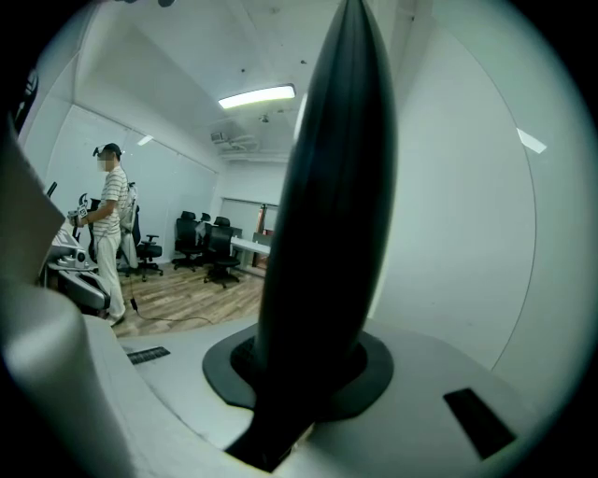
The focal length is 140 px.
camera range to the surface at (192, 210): 2.74 m
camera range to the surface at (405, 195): 1.01 m
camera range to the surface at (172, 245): 2.36 m
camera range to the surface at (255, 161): 3.07 m
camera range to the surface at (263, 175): 3.18 m
